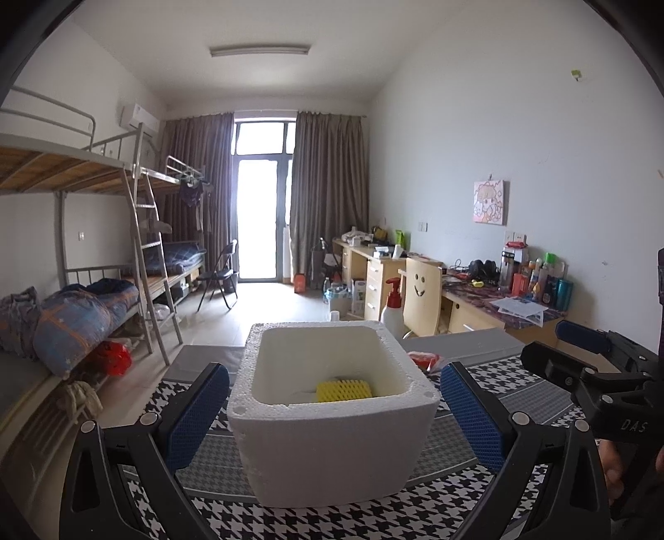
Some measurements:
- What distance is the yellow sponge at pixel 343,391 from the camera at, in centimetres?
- about 29.1 cm
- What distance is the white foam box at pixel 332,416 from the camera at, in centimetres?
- about 16.4 cm
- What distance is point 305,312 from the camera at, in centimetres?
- about 282.1 cm
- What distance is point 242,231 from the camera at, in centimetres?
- about 363.8 cm
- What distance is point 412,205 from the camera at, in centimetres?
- about 242.6 cm
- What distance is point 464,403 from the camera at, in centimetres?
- about 8.6 cm
